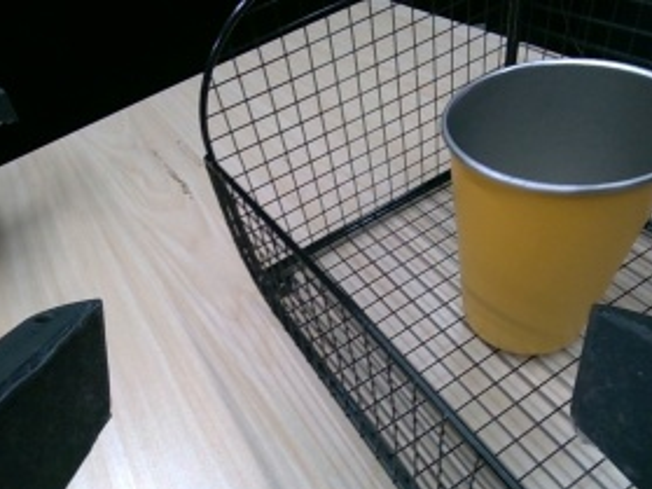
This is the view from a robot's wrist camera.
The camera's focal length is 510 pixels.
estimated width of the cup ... 3.2 in.
